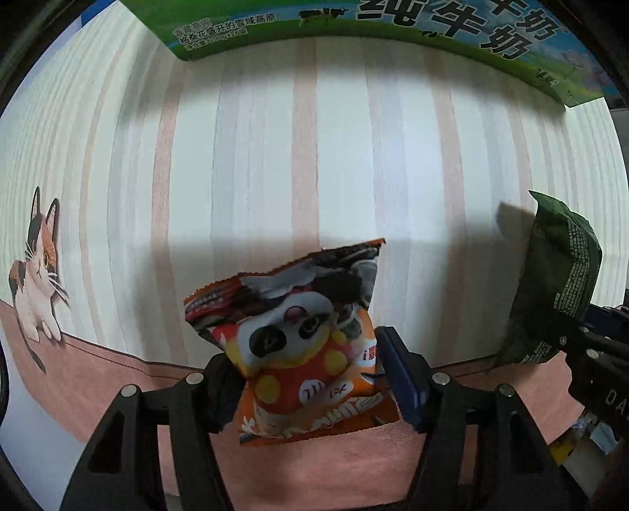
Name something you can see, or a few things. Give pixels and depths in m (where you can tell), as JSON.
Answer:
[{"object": "striped cloth", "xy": [275, 157], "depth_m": 0.104}, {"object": "orange bag", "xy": [307, 346]}]

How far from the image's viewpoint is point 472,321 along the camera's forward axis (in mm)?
120

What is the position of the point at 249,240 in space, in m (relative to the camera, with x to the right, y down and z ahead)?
(-0.030, -0.012, 0.113)

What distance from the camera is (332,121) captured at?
10.0 cm

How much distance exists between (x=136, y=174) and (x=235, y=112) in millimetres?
69

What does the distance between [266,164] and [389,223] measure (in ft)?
0.208

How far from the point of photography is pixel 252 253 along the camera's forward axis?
0.115 metres

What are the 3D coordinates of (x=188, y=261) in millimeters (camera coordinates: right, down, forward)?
(-65, -2, 116)

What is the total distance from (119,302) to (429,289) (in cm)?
19.0

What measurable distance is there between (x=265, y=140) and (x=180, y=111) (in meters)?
0.056

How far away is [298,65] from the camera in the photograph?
0.307ft

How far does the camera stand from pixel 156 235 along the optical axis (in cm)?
11.3

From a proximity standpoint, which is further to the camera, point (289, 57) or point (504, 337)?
point (504, 337)

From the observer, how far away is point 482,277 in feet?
0.374

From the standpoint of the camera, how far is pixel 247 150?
10.3 centimetres

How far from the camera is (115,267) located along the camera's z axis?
0.119m

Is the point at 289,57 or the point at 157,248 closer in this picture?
the point at 289,57
